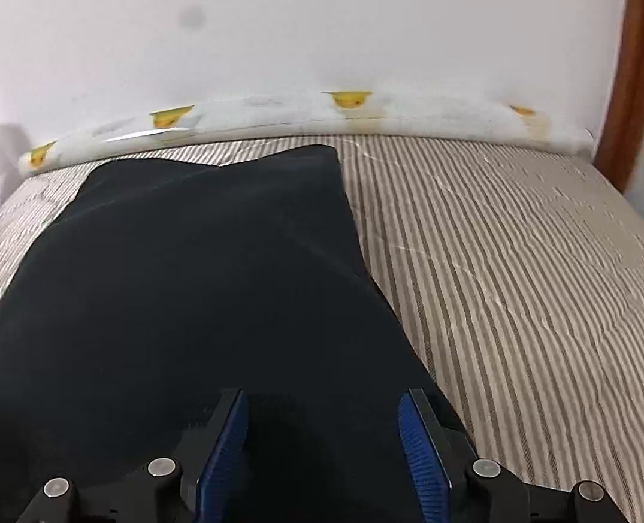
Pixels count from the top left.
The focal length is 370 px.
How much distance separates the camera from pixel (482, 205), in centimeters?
~33.7 centimeters
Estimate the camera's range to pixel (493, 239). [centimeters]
~30.0 centimeters
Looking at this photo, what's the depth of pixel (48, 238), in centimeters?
~23.0 centimeters
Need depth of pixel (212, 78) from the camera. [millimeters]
~453 millimeters
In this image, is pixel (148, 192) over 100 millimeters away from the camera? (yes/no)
yes
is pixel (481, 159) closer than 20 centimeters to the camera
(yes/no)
no
